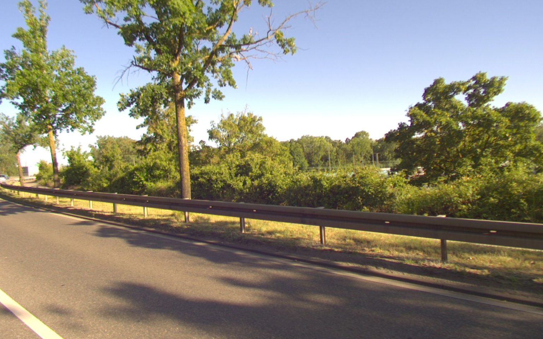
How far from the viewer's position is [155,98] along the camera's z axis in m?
9.97

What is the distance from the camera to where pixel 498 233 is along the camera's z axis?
15.3 ft

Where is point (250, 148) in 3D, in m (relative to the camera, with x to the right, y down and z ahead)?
(-1.02, -0.95, 16.71)

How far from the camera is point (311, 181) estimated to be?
37.3 feet

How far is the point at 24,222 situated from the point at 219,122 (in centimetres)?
920

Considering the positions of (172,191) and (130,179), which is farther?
(130,179)

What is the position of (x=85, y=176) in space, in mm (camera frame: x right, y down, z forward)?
(-14440, 563, 26439)

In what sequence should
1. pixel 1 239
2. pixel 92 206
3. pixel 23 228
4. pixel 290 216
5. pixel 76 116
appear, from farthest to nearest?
pixel 76 116
pixel 92 206
pixel 23 228
pixel 1 239
pixel 290 216

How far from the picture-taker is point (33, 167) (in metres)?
49.8

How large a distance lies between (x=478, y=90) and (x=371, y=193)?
8433mm

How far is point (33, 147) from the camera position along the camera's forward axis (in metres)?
25.5

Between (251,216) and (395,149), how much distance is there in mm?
10113

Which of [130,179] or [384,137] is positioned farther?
[130,179]

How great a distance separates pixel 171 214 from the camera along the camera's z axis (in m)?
10.8

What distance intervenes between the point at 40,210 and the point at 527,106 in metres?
18.8

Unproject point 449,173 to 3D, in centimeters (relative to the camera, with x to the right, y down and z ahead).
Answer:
(757, 19, 1585)

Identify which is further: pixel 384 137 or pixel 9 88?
pixel 9 88

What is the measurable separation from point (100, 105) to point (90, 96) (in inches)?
31.4

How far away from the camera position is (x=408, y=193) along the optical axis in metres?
9.62

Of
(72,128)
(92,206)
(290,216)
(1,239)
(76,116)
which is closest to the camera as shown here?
(290,216)

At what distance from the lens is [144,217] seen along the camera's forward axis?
10119 millimetres

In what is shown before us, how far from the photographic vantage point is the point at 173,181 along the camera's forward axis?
703 inches

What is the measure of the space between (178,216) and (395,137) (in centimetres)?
998
